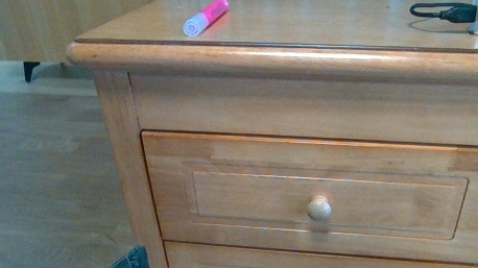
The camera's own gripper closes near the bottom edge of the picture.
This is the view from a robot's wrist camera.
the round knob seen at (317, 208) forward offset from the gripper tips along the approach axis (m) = 0.268
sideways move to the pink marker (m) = left 0.081
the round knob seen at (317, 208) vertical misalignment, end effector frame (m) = down 0.182
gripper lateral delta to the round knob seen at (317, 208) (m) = right 0.031
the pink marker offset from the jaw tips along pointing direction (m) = 0.318
